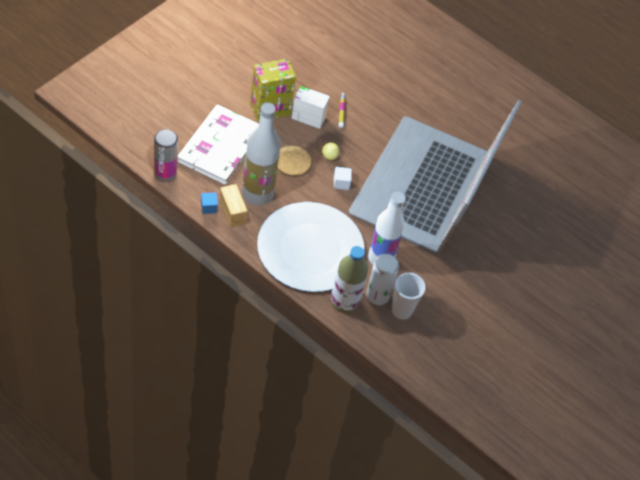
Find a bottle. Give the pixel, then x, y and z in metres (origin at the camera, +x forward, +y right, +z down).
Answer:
[261,159], at (2.746, -0.129, -0.178)

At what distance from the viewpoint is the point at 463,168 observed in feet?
9.855

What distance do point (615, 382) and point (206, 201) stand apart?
996 millimetres

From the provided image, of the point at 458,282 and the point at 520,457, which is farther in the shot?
the point at 458,282

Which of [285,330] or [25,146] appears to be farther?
[25,146]

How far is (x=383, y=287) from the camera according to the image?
8.871 ft

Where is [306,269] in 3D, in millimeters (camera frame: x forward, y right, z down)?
(2796, -30, 66)

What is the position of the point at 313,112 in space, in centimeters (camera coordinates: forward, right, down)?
(300.2, -1.6, -30.8)

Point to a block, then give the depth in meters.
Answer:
[342,178], 2.915 meters

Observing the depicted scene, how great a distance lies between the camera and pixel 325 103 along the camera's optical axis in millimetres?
2985

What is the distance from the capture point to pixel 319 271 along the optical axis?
9.177ft

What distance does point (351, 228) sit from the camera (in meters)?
2.864

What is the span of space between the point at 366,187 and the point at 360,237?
0.148m

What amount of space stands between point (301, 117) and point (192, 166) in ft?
0.996

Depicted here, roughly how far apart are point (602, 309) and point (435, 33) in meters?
0.894

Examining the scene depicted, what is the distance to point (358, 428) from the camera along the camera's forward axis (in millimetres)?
2113

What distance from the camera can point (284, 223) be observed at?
9.365 feet

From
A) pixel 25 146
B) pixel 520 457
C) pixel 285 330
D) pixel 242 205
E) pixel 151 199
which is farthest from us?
pixel 151 199

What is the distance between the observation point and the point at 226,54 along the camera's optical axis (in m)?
3.144
